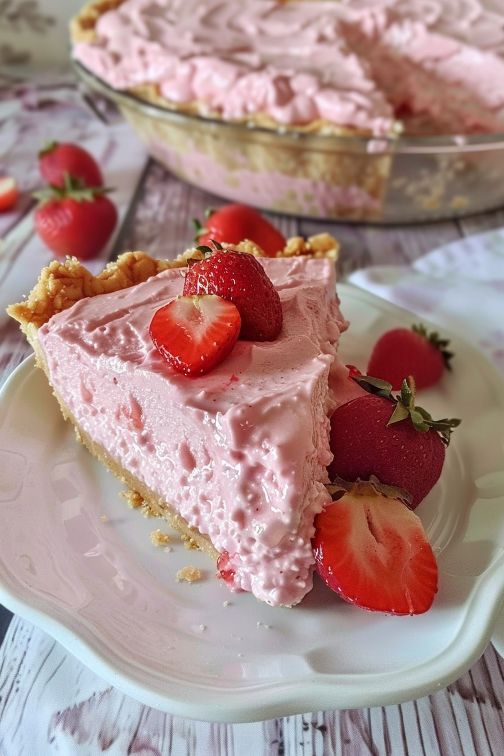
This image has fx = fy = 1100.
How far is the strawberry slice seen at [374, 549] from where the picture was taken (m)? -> Looks like 0.279 metres.
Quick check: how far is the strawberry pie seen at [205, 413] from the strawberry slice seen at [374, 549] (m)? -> I get 0.056 metres.
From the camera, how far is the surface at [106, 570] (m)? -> 0.297 metres, roughly.
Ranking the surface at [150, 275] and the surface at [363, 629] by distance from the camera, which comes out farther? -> Looks like the surface at [150, 275].
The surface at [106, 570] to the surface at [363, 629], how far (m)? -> That's roughly 0.071 metres.
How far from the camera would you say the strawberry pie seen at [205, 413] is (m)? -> It's roughly 0.283 metres from the lens.
